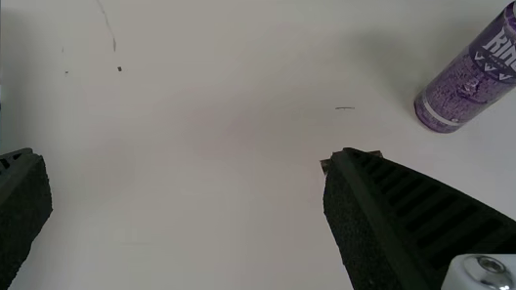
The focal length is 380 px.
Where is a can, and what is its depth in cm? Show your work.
Pixel: (479, 78)
Endpoints: (464, 49), (507, 92)
Apparent span = sqrt((507 - 464)**2 + (92 - 49)**2) = 61 px
Physical span ~ 5.3 cm
Distance = focal length * physical span / apparent span = 380 * 5.3 / 61 = 33.0 cm
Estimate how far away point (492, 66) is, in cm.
32.8
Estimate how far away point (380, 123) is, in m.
0.421
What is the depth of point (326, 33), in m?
0.475
